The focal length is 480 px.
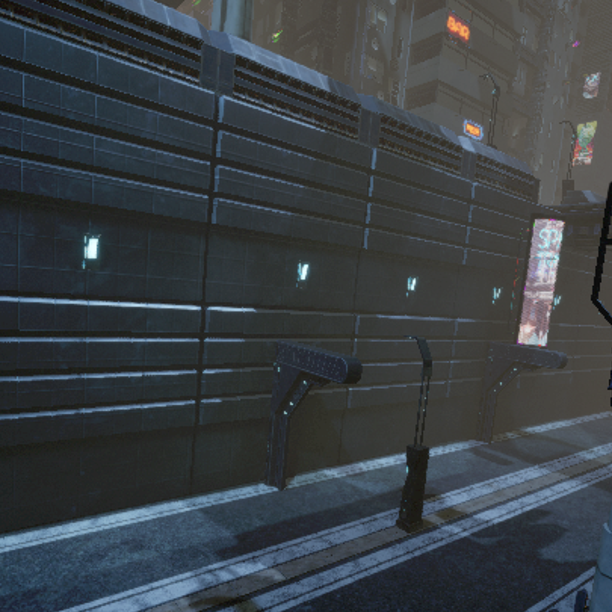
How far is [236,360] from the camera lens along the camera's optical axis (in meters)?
15.1

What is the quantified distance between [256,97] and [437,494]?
47.3ft

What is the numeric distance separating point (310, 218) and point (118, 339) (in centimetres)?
718

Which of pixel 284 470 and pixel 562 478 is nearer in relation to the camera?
pixel 284 470

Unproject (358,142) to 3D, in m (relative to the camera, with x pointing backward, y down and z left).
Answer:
(-17.32, -5.63, -1.88)

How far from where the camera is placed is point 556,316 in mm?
27195

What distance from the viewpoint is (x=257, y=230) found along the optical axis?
49.8 feet

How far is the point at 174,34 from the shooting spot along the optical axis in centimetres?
1385

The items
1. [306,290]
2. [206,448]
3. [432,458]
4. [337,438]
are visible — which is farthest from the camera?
[432,458]

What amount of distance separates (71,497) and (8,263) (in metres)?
6.25

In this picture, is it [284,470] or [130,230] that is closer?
[130,230]

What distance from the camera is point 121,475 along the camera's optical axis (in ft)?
44.4

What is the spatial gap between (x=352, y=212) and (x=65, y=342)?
33.2 ft

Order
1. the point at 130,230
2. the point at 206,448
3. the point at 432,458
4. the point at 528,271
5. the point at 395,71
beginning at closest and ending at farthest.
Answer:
the point at 130,230, the point at 206,448, the point at 432,458, the point at 528,271, the point at 395,71

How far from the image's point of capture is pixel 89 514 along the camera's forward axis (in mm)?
13218

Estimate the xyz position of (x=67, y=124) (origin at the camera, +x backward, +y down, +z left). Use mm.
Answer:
(-12176, -4293, 5707)

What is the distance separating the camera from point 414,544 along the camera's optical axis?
1285 cm

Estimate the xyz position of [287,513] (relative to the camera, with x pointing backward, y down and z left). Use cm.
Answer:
(-1416, 627, 53)

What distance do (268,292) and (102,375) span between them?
5.60 m

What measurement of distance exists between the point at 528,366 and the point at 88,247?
1847 cm

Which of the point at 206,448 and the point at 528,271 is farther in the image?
the point at 528,271

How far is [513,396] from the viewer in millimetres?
25361

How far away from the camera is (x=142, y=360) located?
1343 cm
